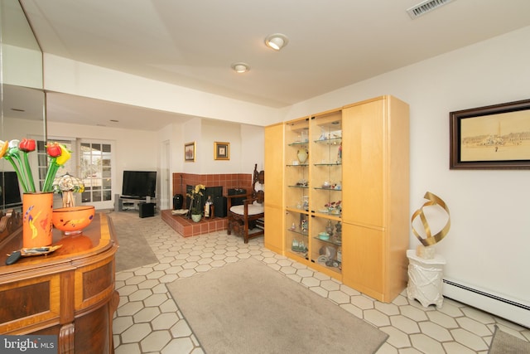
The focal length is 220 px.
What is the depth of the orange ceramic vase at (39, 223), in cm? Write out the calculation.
Endpoints: (38, 192), (38, 247)
Real size ≈ 26.0 cm
Size in pixels = 247 − 192 = 55 px
Distance from the camera = focal length × real size ÷ size in pixels = 220 × 26.0 ÷ 55 = 104.0 cm
